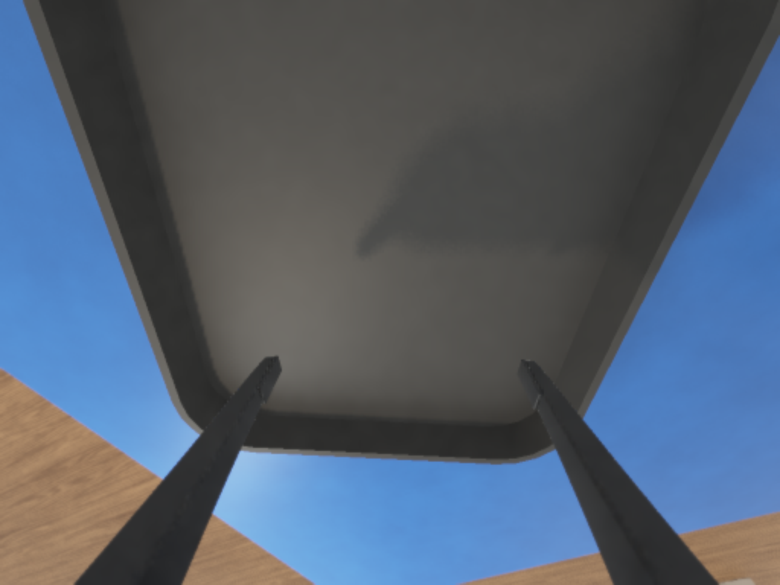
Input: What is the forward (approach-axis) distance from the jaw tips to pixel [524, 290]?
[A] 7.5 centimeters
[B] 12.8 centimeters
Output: [A]
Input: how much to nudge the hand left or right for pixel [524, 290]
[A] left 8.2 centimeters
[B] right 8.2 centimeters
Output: [B]
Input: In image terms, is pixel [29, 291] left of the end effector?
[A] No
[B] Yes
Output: [B]
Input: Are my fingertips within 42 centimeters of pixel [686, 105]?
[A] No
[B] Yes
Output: [B]
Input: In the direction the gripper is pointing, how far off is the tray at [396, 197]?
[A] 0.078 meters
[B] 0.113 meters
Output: [A]
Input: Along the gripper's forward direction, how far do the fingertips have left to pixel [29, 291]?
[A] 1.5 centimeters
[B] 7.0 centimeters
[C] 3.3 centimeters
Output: [B]
